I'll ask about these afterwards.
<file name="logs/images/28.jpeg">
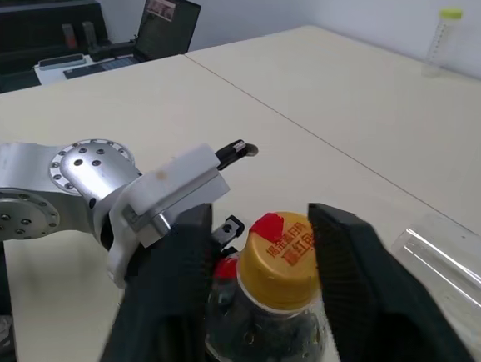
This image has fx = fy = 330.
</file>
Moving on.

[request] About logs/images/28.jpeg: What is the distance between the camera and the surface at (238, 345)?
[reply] That's 5.2 in.
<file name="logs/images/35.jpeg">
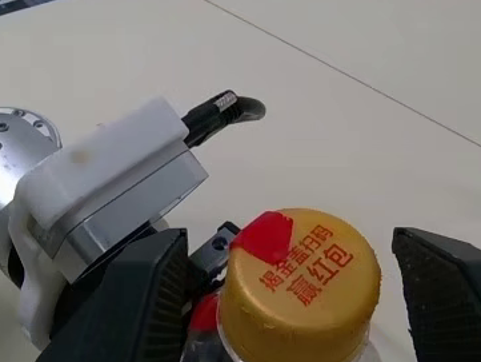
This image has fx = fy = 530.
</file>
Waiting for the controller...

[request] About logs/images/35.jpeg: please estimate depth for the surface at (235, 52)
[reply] 20.8 in, roughly.
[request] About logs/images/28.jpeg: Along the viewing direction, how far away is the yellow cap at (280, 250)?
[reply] The camera is 4.4 in from the yellow cap at (280, 250).
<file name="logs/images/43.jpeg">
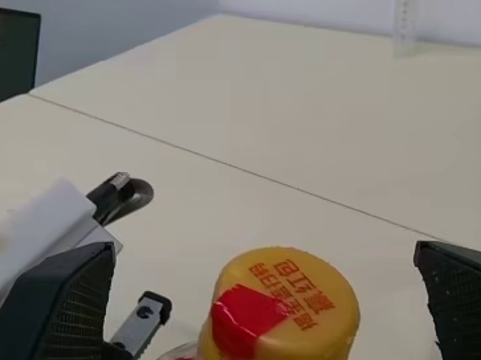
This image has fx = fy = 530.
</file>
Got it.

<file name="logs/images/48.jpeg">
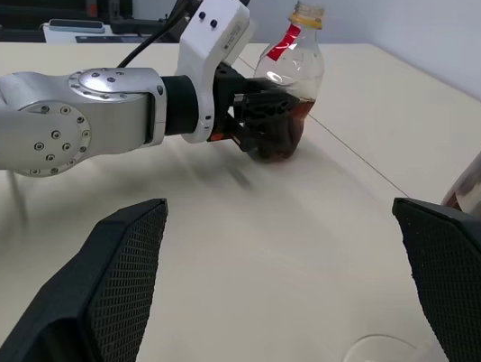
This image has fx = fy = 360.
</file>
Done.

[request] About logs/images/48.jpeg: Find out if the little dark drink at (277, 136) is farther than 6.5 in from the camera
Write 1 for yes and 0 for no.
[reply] 1
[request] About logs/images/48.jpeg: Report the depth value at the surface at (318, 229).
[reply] It's 12.0 in away.
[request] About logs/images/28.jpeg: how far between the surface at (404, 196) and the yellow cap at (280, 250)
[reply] Straight line: 12.5 in.
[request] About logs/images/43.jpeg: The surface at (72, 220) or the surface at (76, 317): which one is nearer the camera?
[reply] The surface at (76, 317) is closest.
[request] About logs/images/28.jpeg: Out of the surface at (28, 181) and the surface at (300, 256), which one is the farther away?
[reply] The surface at (28, 181) is deeper.
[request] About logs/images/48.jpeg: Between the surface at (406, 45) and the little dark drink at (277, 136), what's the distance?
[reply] That's roughly 22.4 in.
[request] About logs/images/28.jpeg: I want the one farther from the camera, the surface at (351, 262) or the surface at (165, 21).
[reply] The surface at (165, 21) is deeper.
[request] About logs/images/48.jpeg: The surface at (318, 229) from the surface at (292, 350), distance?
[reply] That's roughly 4.5 in.
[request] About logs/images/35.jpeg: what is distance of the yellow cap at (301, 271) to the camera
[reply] The camera is 3.7 in from the yellow cap at (301, 271).
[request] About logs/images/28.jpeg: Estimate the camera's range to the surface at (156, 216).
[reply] I'd estimate 5.4 in.
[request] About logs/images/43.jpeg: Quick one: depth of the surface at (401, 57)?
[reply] The surface at (401, 57) sits about 26.5 in away.
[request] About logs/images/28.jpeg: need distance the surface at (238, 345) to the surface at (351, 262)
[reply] roughly 3.3 in
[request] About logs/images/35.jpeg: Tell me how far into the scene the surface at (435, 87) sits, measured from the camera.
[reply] Roughly 17.8 in.
